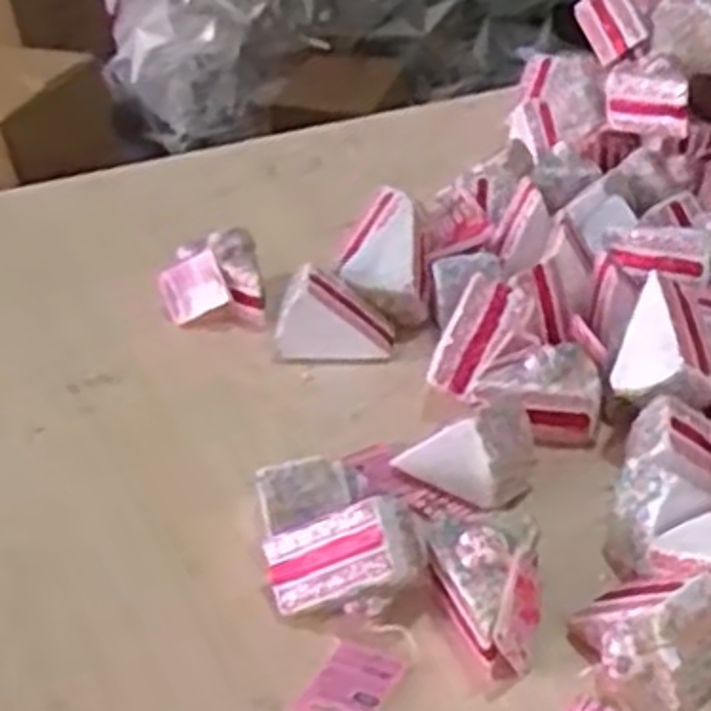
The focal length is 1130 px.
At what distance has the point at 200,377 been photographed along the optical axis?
3.153ft

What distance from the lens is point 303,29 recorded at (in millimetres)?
2765

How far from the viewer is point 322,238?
1306 millimetres

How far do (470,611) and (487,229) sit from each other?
1.570 feet

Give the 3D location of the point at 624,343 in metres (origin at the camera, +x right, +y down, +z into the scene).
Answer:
(0.191, -0.009, 0.790)

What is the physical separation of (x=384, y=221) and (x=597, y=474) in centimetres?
33.5

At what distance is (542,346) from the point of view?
2.698ft

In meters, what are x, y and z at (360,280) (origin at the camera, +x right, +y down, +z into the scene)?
(0.006, -0.061, 0.972)

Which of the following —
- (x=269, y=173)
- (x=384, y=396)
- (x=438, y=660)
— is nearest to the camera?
(x=438, y=660)

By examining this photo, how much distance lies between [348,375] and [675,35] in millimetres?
459

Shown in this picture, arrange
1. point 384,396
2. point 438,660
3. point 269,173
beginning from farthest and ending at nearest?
1. point 269,173
2. point 384,396
3. point 438,660

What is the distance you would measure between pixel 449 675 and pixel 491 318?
295mm

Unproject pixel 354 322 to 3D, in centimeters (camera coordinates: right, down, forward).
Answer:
(0.1, -2.6, 94.7)

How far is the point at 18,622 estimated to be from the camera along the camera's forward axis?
29.50 inches

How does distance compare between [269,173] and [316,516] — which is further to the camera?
[269,173]

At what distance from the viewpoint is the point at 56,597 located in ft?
2.504

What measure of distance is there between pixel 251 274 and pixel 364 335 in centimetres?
11.3

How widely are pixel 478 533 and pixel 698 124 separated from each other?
22.38 inches

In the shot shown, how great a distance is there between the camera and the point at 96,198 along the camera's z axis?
4.254 ft

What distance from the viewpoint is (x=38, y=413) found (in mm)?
953

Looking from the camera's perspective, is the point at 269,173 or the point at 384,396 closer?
the point at 384,396

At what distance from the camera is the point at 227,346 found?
3.273 feet
